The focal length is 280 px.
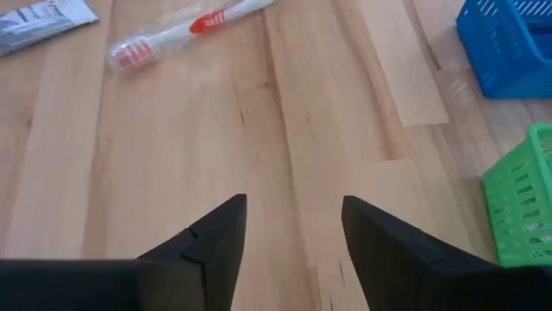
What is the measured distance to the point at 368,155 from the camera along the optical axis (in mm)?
208

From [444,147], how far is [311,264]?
0.450ft

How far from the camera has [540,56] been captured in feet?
0.594

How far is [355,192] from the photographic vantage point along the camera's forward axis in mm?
197

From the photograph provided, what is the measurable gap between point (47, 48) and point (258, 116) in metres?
0.184

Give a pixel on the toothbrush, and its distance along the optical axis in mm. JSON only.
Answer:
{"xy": [186, 31], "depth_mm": 235}

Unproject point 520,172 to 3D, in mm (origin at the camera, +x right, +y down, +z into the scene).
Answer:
(146, 9, 164)

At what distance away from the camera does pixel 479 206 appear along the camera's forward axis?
0.650 ft

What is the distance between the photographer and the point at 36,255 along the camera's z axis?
17.0 cm

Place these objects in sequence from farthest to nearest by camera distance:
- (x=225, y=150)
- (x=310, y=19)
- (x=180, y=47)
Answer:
(x=310, y=19) > (x=180, y=47) > (x=225, y=150)

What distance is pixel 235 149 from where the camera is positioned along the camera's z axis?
0.669 ft

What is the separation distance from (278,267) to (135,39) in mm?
205

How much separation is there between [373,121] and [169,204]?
0.163 metres

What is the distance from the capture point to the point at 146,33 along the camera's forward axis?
232 mm

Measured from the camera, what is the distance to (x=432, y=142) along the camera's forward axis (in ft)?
0.707

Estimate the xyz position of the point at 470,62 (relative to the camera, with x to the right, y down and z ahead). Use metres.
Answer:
(0.177, -0.085, 0.249)

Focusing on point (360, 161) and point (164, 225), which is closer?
point (164, 225)

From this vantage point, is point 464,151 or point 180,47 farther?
point 180,47
